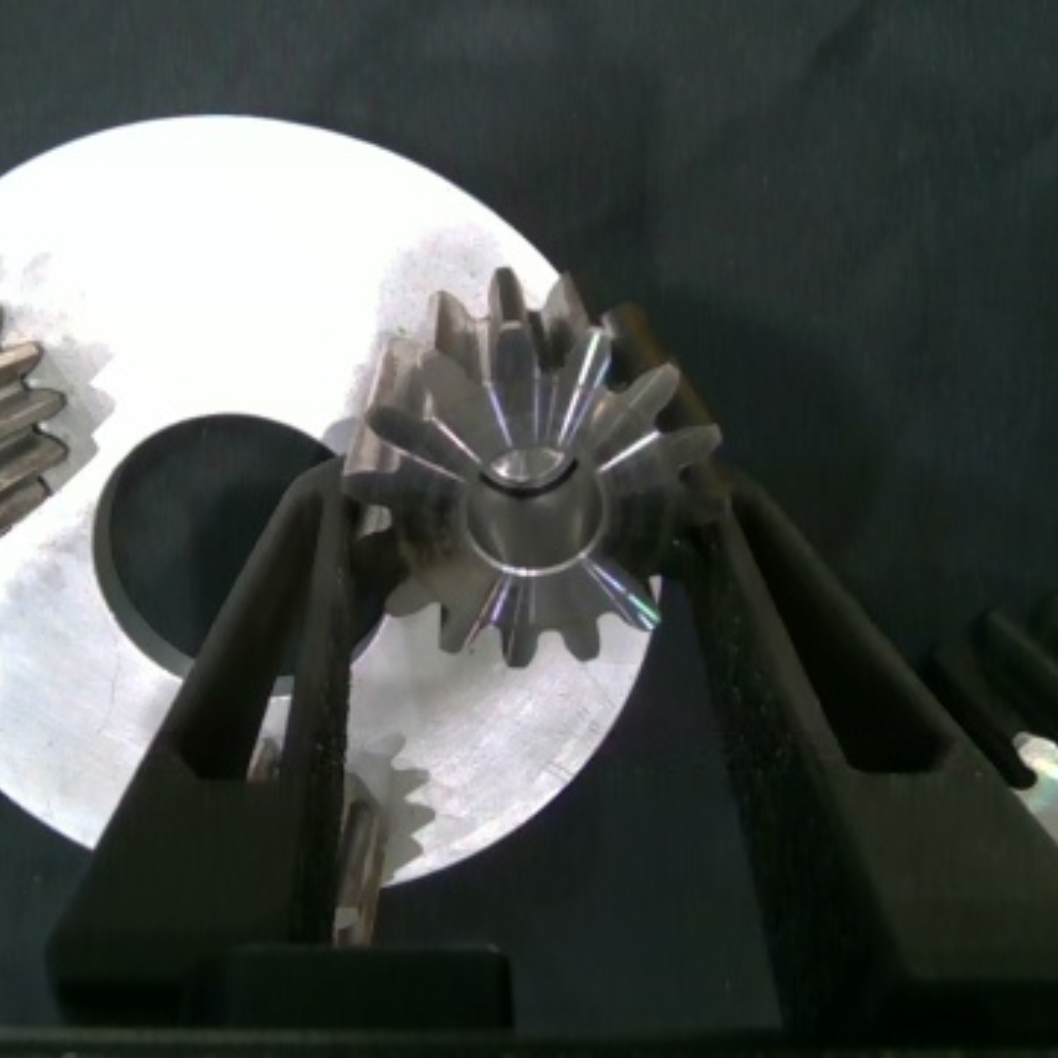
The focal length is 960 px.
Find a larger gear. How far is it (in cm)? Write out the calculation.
Location: (515, 459)
Endpoints: (472, 639), (584, 314)
Span in the image = sqrt((584 - 472)^2 + (639 - 314)^2) = 344 px
Actual span: about 3.9 cm
Depth = focal length * actual span / span in the image = 960 * 3.9 / 344 = 10.9 cm
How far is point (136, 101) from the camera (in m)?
0.15
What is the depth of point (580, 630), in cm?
10.9
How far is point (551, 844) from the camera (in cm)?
18.4
